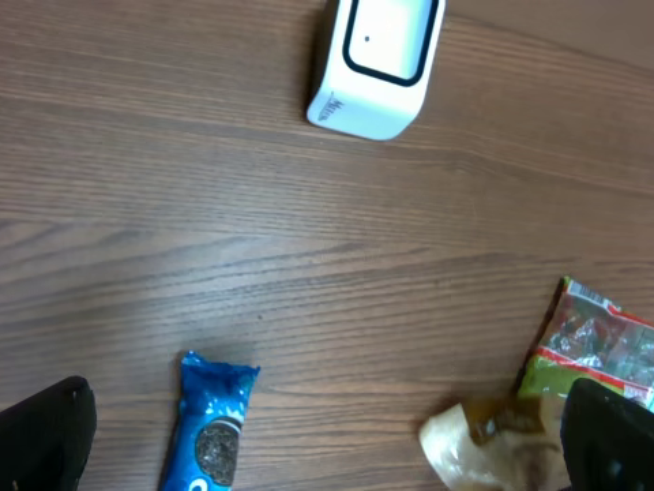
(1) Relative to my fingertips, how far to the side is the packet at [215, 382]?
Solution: Left by 0.073 meters
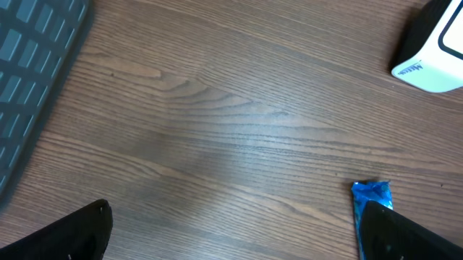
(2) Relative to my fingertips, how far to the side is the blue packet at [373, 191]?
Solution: Right by 0.204 meters
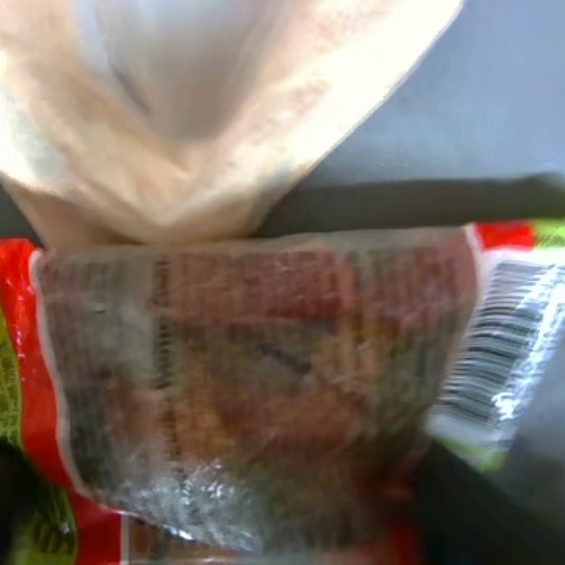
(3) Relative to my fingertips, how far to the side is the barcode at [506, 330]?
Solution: Right by 0.046 meters
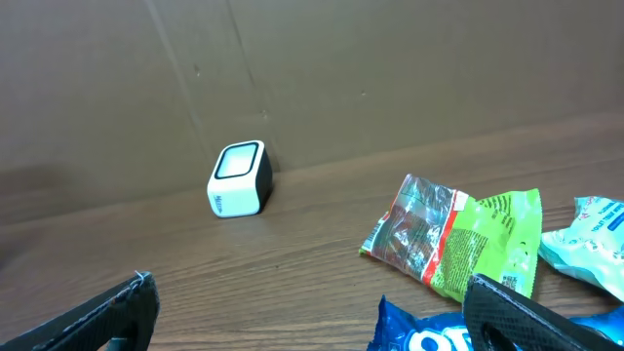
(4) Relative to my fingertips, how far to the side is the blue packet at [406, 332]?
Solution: Right by 0.070 meters
